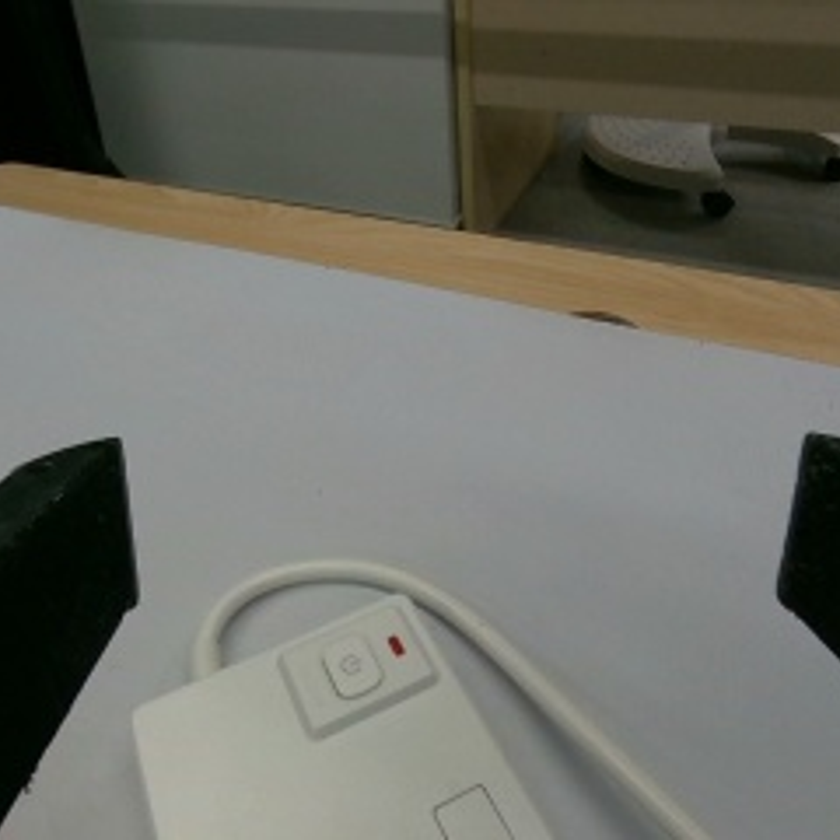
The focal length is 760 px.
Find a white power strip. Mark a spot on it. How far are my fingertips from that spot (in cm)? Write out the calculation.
Where the fingertips would meet: pixel (450, 478), depth ≈ 11.2 cm
White power strip: pixel (327, 743), depth ≈ 19.3 cm
Forward = object depth − fingertip depth = 19.3 − 11.2 = 8.1 cm
Right of the fingertips ≈ -2.5 cm
Down from the fingertips ≈ 7.4 cm
Total distance = √(forward² + right² + down²) = √(8.1² + (-2.5)² + 7.4²) = 11.3 cm
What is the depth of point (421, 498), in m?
0.29
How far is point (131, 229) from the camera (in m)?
0.52
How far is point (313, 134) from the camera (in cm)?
149.0
